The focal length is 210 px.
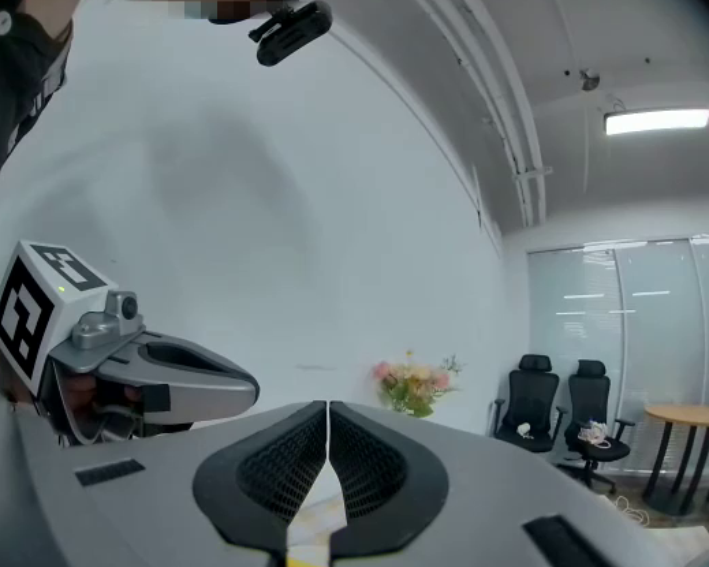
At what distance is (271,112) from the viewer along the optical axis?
1.053ft

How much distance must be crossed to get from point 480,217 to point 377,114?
1.217 metres

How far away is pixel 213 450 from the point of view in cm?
4.4

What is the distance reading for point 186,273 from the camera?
220mm

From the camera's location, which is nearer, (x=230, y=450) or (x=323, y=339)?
(x=230, y=450)

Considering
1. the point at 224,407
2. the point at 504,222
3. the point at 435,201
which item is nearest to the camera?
the point at 224,407

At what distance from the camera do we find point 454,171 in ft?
3.639

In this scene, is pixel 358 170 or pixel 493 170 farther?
pixel 493 170

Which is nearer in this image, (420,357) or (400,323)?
(400,323)

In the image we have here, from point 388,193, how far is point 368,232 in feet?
0.572

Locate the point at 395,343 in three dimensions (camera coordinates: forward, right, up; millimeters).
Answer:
(532, 110, -159)

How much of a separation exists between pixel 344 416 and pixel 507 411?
252.1 cm

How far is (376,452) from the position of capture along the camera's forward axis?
2.43 inches

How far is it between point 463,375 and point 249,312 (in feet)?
3.565

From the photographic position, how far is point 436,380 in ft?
1.313

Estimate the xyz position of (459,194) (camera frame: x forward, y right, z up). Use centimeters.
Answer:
(112.2, 62.4, 52.7)

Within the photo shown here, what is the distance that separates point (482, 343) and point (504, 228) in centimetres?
193.1

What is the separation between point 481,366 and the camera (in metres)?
1.247

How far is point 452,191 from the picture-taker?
1.031 m

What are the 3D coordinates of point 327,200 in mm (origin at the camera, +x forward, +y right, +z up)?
(406, -54, 171)

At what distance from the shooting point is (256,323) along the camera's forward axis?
28.5 centimetres

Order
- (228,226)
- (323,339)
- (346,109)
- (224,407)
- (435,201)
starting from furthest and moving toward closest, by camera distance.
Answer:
(435,201) → (346,109) → (323,339) → (228,226) → (224,407)

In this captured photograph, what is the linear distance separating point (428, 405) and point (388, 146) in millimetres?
735
